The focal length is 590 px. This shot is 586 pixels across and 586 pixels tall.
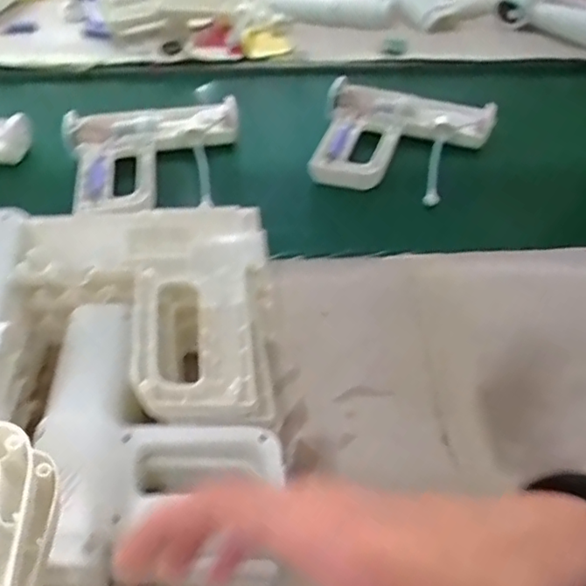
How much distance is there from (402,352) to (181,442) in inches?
9.09

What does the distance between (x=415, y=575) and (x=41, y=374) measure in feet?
1.387

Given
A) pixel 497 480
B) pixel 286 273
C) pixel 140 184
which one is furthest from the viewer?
pixel 140 184

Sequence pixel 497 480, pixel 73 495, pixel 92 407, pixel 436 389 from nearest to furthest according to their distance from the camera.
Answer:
pixel 73 495, pixel 92 407, pixel 497 480, pixel 436 389

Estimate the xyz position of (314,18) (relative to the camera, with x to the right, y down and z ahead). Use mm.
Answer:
(36, -455, 974)

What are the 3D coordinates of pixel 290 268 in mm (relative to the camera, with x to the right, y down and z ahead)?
(-2, -26, 610)

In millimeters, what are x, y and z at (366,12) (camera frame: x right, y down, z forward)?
(114, -436, 915)

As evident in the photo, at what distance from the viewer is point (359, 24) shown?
0.923m

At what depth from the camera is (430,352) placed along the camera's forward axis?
55.8cm

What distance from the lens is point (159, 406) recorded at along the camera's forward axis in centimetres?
41.7

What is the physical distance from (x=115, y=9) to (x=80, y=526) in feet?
2.702

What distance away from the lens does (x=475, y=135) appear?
758mm

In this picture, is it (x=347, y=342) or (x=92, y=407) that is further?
(x=347, y=342)

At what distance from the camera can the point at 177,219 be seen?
50.5 centimetres

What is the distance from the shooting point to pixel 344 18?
3.037ft

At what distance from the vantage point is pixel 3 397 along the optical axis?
43.5 centimetres

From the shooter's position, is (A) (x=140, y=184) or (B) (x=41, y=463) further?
(A) (x=140, y=184)

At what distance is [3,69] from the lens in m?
0.859

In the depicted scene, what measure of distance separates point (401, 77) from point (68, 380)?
69.7cm

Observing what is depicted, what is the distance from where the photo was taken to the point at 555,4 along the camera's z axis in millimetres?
948

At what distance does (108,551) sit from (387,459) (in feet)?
0.769

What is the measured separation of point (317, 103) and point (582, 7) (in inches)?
16.86

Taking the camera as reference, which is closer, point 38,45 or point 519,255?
point 519,255
